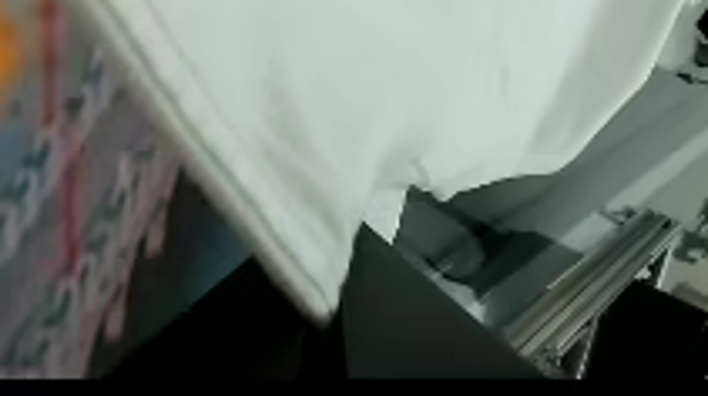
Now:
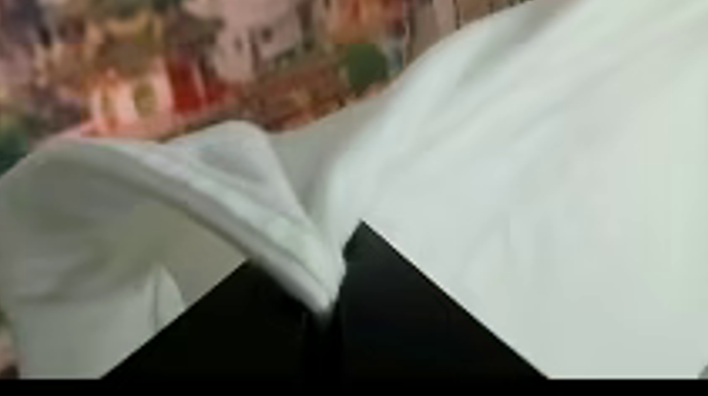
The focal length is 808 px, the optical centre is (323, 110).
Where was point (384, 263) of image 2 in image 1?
on the gripper
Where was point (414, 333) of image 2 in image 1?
on the gripper
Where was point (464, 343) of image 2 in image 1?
on the gripper
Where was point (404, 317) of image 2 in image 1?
on the gripper
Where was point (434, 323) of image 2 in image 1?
on the gripper
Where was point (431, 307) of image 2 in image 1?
on the gripper
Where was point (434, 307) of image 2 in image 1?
on the gripper
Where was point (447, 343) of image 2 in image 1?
on the gripper
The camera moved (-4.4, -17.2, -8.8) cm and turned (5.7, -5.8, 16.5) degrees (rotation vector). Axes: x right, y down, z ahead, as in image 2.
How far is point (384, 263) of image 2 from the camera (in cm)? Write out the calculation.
In image 1: it moves with the camera, so can't triangulate
Depth by eye ≈ 13.9 cm
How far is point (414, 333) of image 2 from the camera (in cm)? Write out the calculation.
In image 1: it moves with the camera, so can't triangulate
Depth by eye ≈ 11.9 cm
